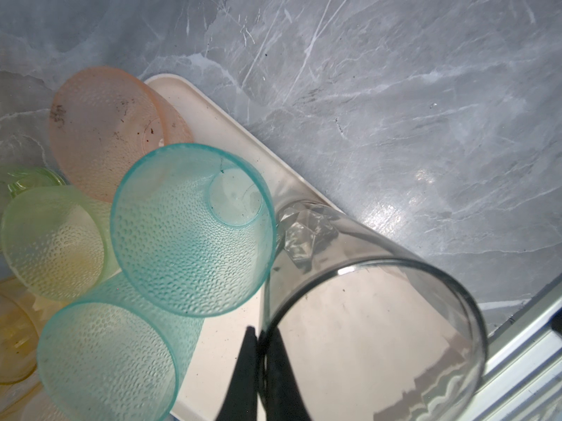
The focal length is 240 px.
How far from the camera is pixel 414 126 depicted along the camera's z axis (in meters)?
0.213

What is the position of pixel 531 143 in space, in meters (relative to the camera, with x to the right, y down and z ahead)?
(0.211, -0.053, 0.217)

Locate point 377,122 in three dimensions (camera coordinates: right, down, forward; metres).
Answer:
(0.083, -0.072, 0.212)

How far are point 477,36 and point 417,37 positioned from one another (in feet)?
0.150

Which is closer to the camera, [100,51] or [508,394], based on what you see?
[100,51]

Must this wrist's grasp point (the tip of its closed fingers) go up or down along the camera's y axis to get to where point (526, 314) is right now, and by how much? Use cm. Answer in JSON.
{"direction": "down", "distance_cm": 4.4}

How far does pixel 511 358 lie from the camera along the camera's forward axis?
0.849 feet

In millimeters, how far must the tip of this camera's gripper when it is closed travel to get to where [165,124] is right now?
118

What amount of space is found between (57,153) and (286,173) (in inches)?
6.40

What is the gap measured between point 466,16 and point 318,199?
17.7 centimetres

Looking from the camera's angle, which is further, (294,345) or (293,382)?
(294,345)

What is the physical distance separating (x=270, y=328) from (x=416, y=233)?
0.195 m

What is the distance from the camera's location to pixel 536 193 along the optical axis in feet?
0.738

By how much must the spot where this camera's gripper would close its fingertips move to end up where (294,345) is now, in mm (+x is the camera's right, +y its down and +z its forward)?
(15, 19, 35)

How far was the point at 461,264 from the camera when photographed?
237 millimetres

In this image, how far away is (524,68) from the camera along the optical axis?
20.6 cm

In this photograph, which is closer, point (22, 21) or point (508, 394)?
point (22, 21)

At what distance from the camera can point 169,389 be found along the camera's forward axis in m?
0.132

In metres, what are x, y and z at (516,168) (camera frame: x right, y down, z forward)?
(0.202, -0.034, 0.221)

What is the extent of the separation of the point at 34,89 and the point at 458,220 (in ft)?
1.344

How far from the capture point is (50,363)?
12.0 centimetres

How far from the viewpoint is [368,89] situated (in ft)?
0.678

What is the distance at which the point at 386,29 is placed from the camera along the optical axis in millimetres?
198

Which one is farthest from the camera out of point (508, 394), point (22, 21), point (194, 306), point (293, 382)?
point (508, 394)

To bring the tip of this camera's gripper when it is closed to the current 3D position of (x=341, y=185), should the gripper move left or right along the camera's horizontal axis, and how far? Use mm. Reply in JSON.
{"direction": "right", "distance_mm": 63}

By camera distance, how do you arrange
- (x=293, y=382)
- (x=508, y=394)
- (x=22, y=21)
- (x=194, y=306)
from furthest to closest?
(x=508, y=394) > (x=22, y=21) > (x=194, y=306) > (x=293, y=382)

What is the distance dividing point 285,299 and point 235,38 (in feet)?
0.673
